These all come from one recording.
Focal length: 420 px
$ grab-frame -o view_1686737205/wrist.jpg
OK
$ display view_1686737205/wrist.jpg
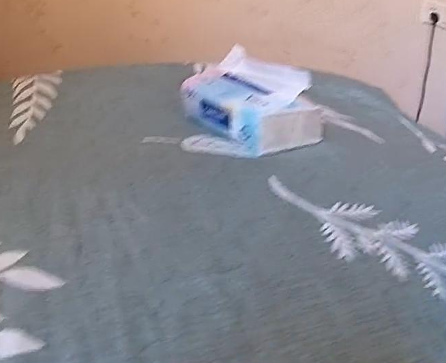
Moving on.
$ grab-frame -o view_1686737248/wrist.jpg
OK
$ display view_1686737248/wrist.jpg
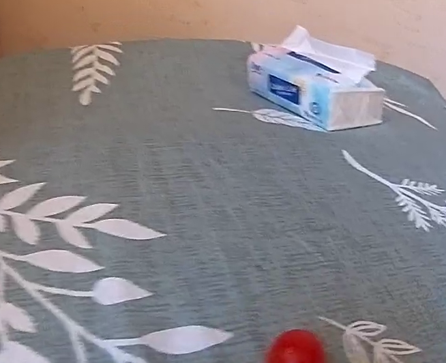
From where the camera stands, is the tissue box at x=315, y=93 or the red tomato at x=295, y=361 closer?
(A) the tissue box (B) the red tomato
B
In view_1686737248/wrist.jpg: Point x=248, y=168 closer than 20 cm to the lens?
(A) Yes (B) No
B
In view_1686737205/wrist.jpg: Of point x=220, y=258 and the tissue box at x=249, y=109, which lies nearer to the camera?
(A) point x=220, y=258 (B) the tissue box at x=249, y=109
A
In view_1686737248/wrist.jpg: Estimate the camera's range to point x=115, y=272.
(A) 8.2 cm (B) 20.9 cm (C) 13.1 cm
B
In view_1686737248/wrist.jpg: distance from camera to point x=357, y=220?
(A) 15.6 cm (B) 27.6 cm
B
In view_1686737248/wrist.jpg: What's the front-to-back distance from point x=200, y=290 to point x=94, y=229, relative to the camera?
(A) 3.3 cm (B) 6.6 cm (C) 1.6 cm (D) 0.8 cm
A
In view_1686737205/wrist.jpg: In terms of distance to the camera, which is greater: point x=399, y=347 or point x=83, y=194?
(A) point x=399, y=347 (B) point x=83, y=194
B
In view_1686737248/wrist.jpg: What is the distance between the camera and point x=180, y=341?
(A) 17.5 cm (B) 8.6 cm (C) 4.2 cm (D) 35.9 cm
A
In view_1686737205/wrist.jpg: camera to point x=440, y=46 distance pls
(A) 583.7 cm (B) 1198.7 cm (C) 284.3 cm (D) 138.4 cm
D
